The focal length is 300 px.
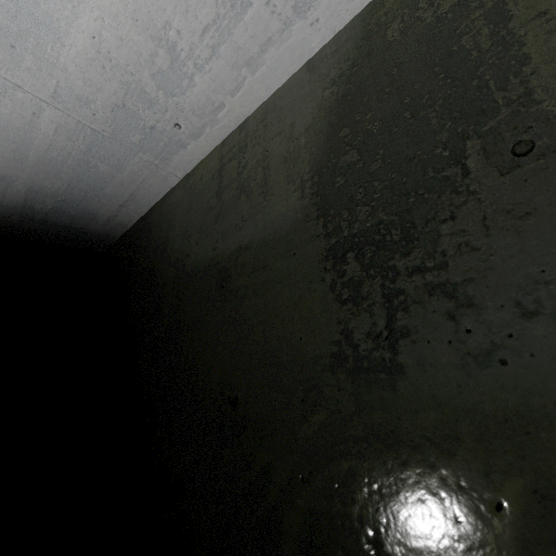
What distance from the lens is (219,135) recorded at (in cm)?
171

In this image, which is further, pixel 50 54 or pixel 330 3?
pixel 50 54

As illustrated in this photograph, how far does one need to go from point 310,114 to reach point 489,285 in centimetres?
95

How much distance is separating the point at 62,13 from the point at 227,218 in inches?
39.2

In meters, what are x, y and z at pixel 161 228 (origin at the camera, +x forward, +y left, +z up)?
(1.99, 0.78, 0.33)

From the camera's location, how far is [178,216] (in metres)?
1.84

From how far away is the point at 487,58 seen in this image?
0.78 metres

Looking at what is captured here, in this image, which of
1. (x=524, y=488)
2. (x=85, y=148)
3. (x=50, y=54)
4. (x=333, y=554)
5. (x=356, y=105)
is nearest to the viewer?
(x=524, y=488)

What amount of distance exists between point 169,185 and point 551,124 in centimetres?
197

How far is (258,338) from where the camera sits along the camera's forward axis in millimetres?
1057

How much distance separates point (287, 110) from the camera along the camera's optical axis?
53.0 inches

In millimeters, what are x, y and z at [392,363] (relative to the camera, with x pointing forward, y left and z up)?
(718, -277, -208)

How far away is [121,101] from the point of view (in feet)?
4.97

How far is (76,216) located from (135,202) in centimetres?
55

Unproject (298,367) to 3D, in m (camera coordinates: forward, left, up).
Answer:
(0.90, -0.06, -0.27)

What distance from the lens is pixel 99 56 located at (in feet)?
4.34

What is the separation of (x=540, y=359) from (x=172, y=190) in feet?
6.76

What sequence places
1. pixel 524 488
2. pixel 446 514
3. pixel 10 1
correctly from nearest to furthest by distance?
pixel 524 488, pixel 446 514, pixel 10 1

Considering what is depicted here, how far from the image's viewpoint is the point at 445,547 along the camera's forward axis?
0.55 metres

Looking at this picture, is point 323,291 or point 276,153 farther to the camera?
point 276,153

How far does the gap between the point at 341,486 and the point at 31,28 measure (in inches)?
77.9

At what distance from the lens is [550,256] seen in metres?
0.58
